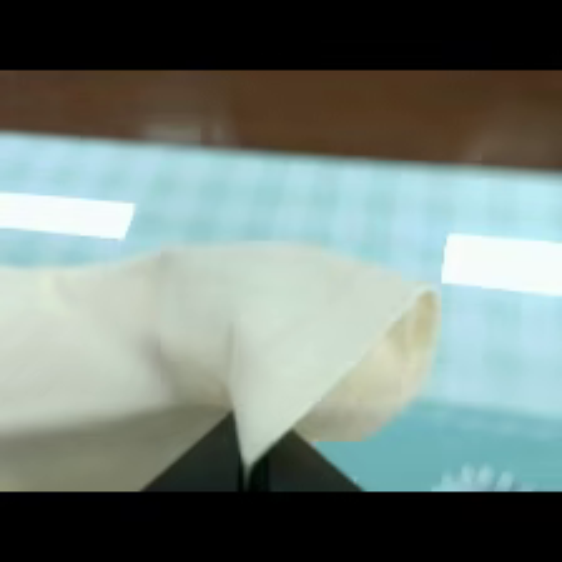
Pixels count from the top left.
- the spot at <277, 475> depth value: 150 millimetres
